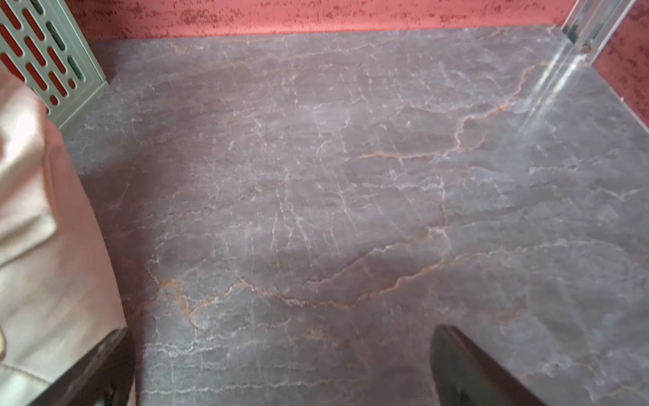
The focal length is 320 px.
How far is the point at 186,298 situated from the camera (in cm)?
19.6

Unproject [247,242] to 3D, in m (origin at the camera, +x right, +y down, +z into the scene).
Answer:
(-0.055, 0.025, 0.219)

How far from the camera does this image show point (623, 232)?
0.236 m

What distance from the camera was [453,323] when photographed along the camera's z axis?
0.656 feet

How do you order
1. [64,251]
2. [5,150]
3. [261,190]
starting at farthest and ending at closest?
1. [261,190]
2. [64,251]
3. [5,150]

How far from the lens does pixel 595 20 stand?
385 millimetres

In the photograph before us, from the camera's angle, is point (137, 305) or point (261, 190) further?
point (261, 190)

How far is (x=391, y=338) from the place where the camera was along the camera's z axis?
0.635 ft

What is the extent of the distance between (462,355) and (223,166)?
21.2cm

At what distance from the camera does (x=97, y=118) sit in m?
0.280

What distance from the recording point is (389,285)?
0.209 metres

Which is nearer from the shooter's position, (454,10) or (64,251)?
(64,251)

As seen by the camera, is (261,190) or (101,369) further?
(261,190)

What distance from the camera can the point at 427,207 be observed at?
240 mm

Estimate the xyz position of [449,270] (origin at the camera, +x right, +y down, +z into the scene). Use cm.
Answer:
(7.5, 3.7, 21.7)

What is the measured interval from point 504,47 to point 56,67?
0.446 m

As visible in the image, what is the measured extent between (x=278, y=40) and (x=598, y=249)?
32.9 cm

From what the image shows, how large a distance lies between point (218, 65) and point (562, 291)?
337 millimetres

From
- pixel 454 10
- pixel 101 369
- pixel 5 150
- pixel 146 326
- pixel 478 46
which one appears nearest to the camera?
pixel 101 369

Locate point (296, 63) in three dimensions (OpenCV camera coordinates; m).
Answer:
(-0.032, -0.141, 0.331)

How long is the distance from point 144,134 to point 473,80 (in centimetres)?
31.8

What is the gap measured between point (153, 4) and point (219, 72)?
0.152 m

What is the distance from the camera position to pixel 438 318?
0.658ft
